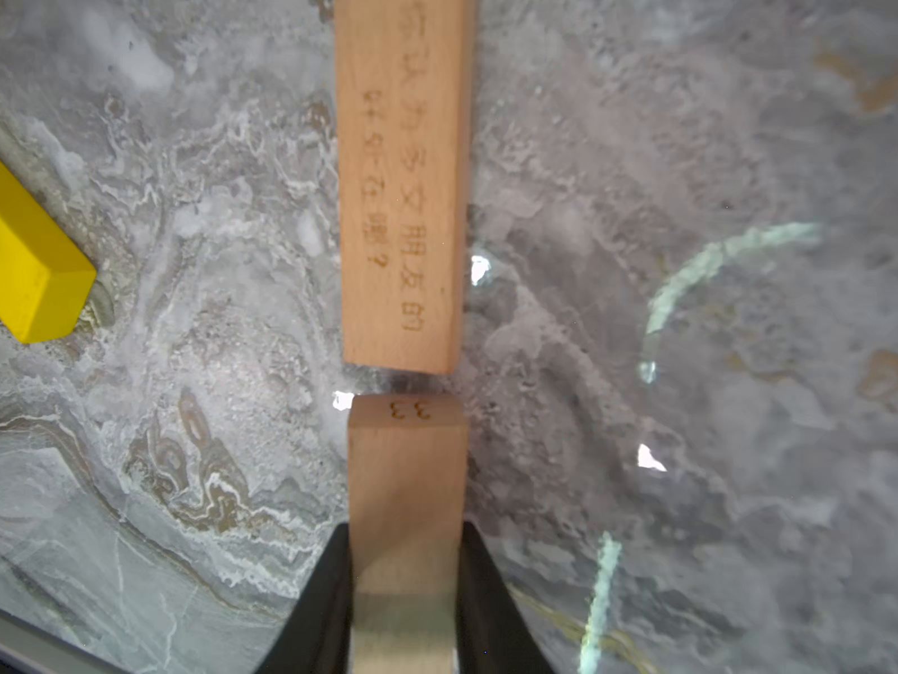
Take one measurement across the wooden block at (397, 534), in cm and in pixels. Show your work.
Actual size ≈ 2.4 cm
Opposite edges: (350, 534), (460, 534)
Apparent size = 460 − 350 = 110 px
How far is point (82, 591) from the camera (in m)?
0.168
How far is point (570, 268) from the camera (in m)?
0.080
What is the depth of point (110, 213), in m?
0.116
